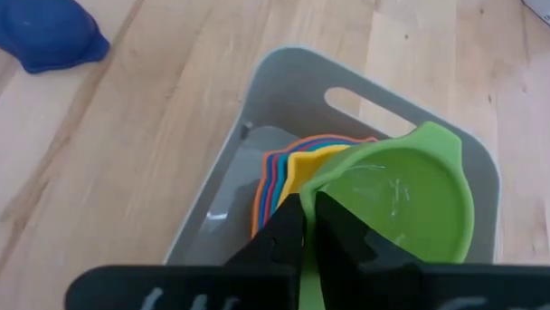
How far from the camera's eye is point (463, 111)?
266 millimetres

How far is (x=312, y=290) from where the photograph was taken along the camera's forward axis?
0.277ft

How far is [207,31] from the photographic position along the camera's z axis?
22.3 centimetres

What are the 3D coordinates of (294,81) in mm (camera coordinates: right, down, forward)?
(10, -40, 159)

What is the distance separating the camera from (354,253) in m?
0.062

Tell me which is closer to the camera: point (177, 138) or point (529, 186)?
point (177, 138)

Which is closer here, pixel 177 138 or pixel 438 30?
pixel 177 138

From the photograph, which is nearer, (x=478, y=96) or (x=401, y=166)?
(x=401, y=166)

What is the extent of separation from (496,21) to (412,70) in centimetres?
14.7

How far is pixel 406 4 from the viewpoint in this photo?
290 mm

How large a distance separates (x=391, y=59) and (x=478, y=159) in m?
0.138

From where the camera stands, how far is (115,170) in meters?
0.177

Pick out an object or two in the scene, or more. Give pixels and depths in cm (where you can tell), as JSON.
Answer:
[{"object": "basket", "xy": [253, 126]}, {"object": "green cup", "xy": [408, 203], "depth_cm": 11.4}]

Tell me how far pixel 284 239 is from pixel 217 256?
0.121m

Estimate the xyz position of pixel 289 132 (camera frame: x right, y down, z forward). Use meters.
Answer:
(0.011, -0.016, 0.210)

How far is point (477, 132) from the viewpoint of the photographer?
263 millimetres

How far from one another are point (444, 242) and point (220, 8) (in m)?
0.221

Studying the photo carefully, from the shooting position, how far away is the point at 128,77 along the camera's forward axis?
0.197 m
